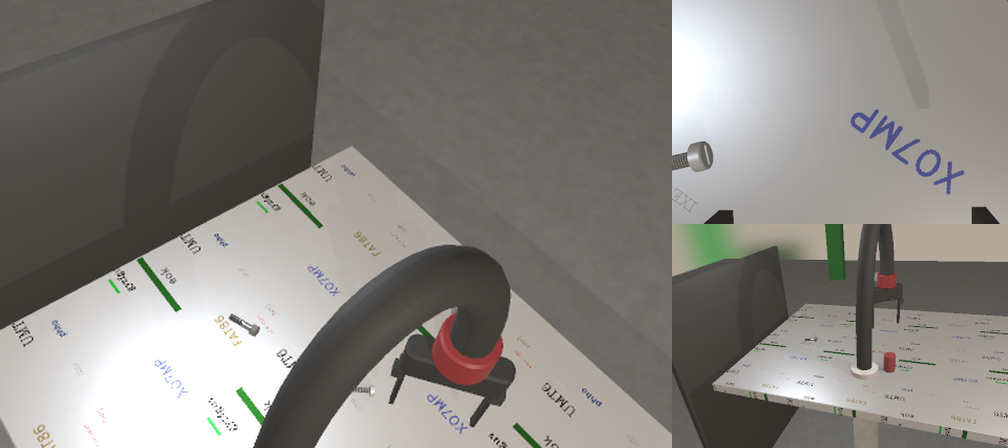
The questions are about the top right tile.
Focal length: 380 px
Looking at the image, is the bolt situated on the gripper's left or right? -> Left.
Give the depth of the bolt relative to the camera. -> 192 millimeters.
